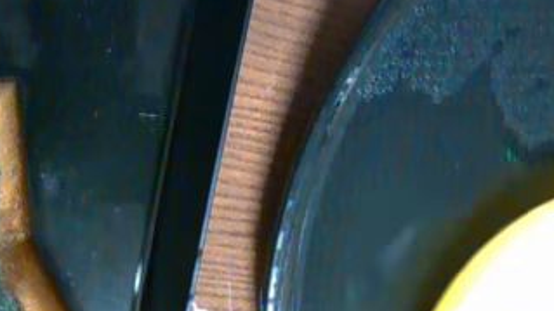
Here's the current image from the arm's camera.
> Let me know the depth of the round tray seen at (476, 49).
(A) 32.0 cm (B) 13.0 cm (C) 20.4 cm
(C)
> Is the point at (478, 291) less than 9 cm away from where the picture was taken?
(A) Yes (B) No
(B)
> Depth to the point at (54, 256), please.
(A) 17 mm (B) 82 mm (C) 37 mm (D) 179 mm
(D)
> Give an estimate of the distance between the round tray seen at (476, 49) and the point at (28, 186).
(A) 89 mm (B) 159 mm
(B)
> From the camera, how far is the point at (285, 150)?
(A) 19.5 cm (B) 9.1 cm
(A)
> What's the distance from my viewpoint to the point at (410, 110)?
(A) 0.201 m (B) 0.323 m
(A)
